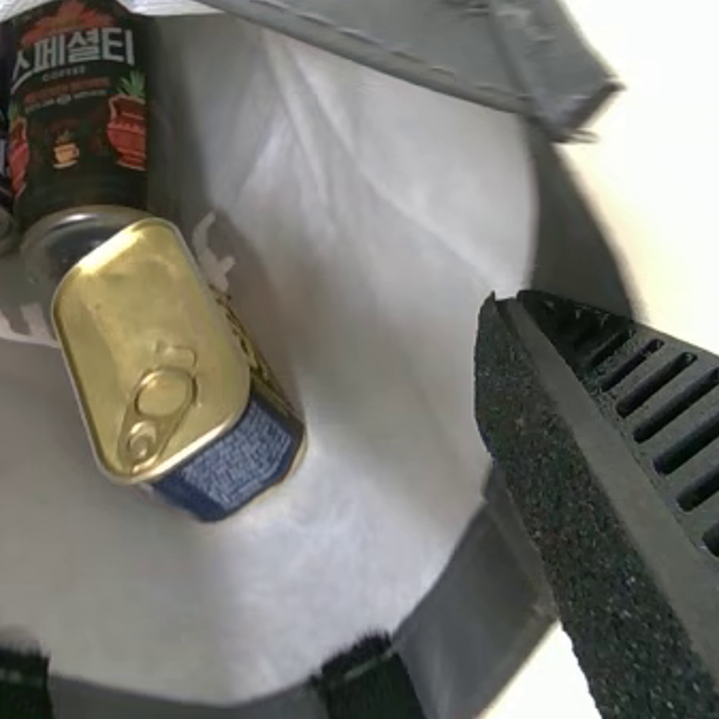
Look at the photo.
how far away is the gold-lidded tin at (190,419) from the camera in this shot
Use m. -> 0.278 m from the camera.
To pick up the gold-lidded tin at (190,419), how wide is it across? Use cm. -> About 6.4 cm, judging by the image.
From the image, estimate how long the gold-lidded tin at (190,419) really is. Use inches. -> Maybe 4.1 in.
